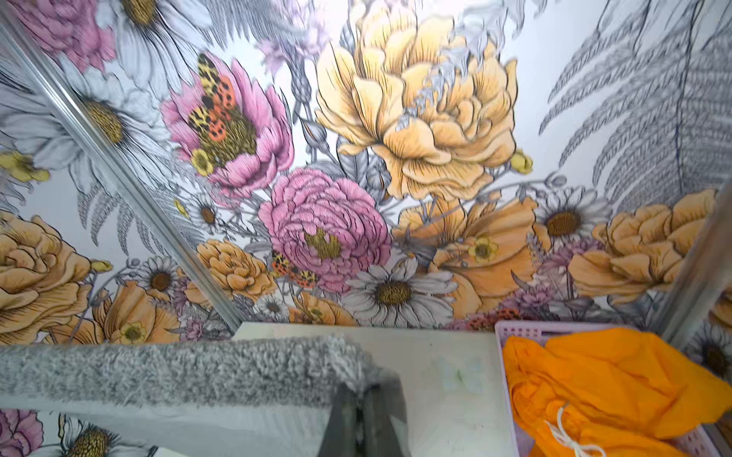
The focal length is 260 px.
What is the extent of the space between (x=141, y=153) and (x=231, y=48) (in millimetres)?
386

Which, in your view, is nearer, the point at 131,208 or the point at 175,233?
the point at 131,208

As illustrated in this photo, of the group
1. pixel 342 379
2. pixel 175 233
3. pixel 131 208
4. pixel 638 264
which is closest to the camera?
pixel 342 379

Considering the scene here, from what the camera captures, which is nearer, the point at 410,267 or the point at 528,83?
the point at 528,83

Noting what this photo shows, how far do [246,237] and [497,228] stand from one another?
635 millimetres

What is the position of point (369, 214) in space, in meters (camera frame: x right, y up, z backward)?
(0.023, 0.057, -0.576)

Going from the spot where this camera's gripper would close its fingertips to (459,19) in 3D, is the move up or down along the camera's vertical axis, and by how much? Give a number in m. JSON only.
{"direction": "up", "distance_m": 0.341}

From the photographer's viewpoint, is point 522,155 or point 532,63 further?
point 522,155

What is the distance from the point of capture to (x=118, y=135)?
2.056 feet

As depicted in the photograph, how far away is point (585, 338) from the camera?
20.90 inches

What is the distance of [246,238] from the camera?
72.9 cm

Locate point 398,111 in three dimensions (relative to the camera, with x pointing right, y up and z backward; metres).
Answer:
(0.068, 0.212, -0.444)

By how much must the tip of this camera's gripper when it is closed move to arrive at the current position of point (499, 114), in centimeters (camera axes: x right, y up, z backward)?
(22.5, 24.0, -31.4)

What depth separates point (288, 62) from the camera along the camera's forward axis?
44.6cm

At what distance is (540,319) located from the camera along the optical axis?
62.8 cm

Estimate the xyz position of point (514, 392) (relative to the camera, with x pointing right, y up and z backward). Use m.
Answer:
(0.317, -0.285, -0.519)

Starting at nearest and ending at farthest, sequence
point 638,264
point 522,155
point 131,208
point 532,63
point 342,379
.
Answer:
point 342,379 → point 532,63 → point 522,155 → point 638,264 → point 131,208

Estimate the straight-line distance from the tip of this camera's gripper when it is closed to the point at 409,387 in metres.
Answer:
0.61

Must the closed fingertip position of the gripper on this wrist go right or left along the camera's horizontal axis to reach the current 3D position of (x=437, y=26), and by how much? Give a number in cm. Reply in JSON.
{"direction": "right", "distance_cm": 11.5}

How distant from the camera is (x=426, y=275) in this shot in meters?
0.63

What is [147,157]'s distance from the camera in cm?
64.7

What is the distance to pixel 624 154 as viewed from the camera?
395 mm

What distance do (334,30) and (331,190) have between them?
0.27 m

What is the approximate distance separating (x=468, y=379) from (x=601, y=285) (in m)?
0.34

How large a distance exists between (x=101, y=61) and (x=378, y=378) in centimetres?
80.0

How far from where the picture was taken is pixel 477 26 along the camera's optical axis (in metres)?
0.36

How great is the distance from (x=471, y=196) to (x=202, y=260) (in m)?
0.82
